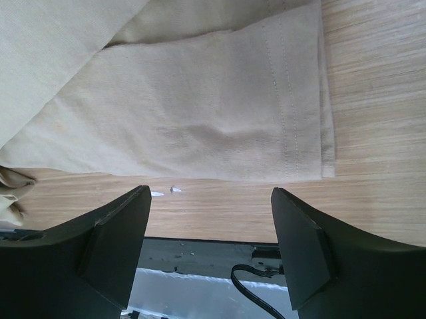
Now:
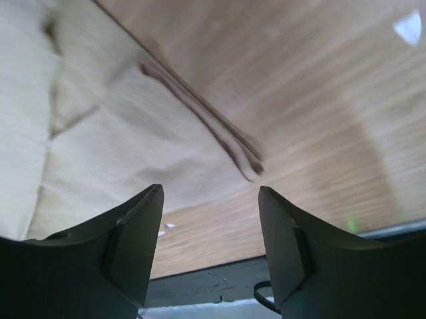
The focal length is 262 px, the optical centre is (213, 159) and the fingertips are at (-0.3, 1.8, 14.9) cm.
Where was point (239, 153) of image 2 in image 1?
[330, 148]
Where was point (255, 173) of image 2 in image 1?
[333, 172]
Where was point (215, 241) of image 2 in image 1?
[211, 218]
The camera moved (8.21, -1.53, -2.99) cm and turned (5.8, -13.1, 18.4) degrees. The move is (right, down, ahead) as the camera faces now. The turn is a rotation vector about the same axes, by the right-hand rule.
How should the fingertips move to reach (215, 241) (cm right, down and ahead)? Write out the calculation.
Match in image 1: (211, 218)
Lens distortion: small
With the camera's turn undone = (211, 218) rotated by (-5.8, 13.1, -18.4) degrees = (296, 236)
Disparity in x = 296 - 215 = 81 px
Pixels from centre = 296 - 213 = 83 px
Depth = (focal length * move right - pixels from centre * move ahead) / disparity = (262 * 8.21 - 83 * (-2.99)) / 81 = (2151.02 - (-248.17)) / 81 = 2399.19 / 81 = 29.6 cm
Right of the camera = (x - centre x) * depth / focal length = (215 - 213) * 29.6 / 262 = 0.2 cm
Down from the camera = (y - centre y) * depth / focal length = (241 - 159) * 29.6 / 262 = 9.3 cm
Offset = (right, down, depth) - fingertips = (0.2, 9.3, 29.6) - (-0.3, 1.8, 14.9) = (0.5, 7.5, 14.7) cm
Between the fingers? no
